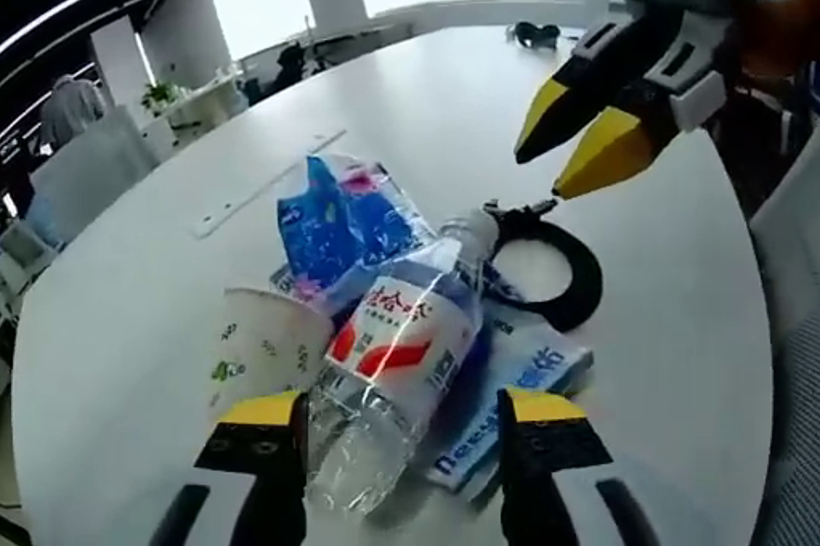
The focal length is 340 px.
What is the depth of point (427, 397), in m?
0.136
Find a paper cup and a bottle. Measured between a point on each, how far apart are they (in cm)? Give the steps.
Paper cup: at (271, 338), depth: about 15.2 cm
Bottle: at (393, 360), depth: about 13.3 cm
Gap across the image: about 5.8 cm
Depth gap = 15.2 - 13.3 = 1.9 cm
Straight-line distance = sqrt(gap across the image^2 + depth gap^2) = sqrt(5.8^2 + 1.9^2) = 6.1 cm
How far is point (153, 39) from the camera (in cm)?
401.1
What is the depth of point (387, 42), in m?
2.161
